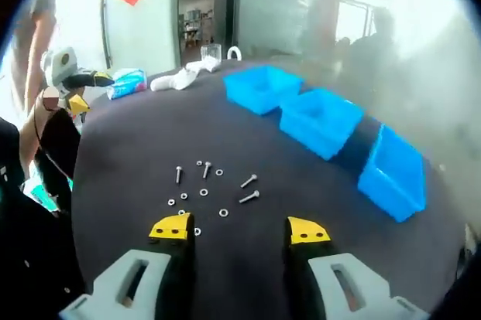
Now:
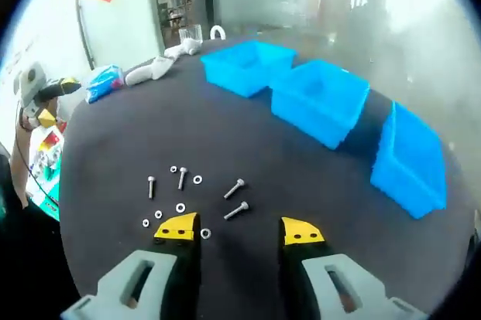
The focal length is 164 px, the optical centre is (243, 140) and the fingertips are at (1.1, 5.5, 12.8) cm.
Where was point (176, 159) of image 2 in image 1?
[198, 156]
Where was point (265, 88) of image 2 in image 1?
[276, 108]
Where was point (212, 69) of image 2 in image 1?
[231, 88]
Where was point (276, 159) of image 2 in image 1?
[281, 165]
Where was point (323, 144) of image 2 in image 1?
[319, 156]
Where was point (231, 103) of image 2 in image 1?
[246, 117]
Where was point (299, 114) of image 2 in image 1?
[302, 131]
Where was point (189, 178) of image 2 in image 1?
[212, 171]
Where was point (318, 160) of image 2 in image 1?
[315, 169]
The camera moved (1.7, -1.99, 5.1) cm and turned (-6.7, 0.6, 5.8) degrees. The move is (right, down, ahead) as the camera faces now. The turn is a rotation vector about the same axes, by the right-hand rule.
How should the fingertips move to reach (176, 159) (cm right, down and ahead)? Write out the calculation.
Same point in image 1: (198, 156)
Lens distortion: too large to triangulate
Depth ≈ 18.5 cm
Right of the camera ≈ -8.0 cm
Down from the camera ≈ 2.3 cm
Offset = (right, down, depth) − fingertips = (-8.0, 2.3, 18.5) − (1.1, 5.5, 12.8) = (-9.1, -3.2, 5.7) cm
Between the fingers? no
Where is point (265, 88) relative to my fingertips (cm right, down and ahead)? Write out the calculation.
Same point in image 1: (276, 108)
Lens distortion: small
Corrected for the turn = (276, 108) rotated by (6.7, -0.6, -5.8) degrees = (271, 84)
Shift in x = 271 − 265 = 6 px, too small to triangulate
Depth ≈ 28.8 cm
Right of the camera ≈ 4.1 cm
Down from the camera ≈ -9.5 cm
Offset = (right, down, depth) − fingertips = (4.1, -9.5, 28.8) − (1.1, 5.5, 12.8) = (3.0, -15.0, 16.0) cm
Between the fingers? no
